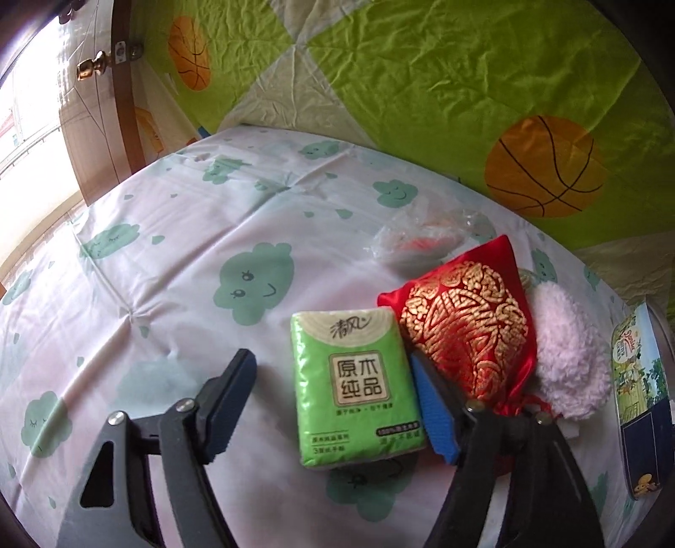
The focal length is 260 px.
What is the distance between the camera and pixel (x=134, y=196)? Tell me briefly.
About 20.5 cm.
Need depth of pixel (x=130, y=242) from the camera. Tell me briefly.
Around 16.4 cm.
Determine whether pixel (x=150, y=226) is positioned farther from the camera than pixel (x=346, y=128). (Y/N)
N
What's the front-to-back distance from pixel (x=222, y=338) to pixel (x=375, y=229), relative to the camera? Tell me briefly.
Around 7.4 cm, I think.
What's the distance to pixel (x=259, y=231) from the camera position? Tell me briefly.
Roughly 18.3 cm from the viewpoint.
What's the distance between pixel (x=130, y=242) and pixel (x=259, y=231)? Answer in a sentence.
That's roughly 11.4 cm.
